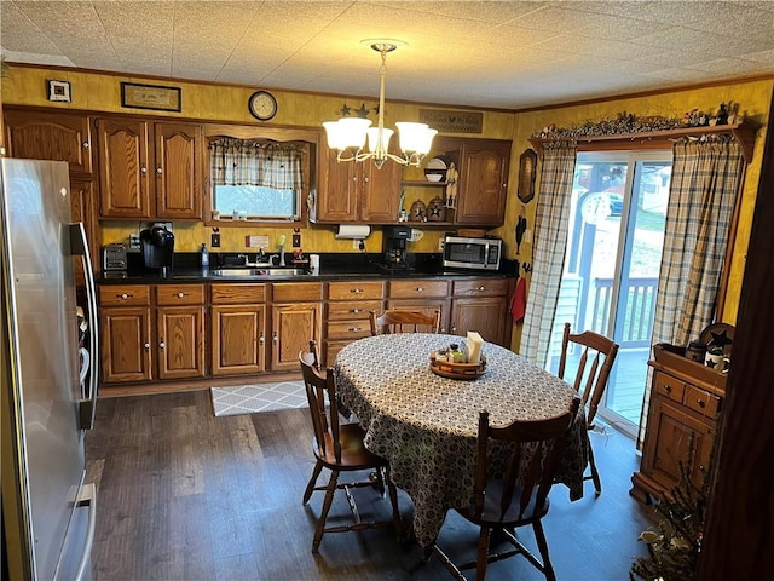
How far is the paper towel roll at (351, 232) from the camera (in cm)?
534.0
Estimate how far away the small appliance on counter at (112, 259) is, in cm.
455.9
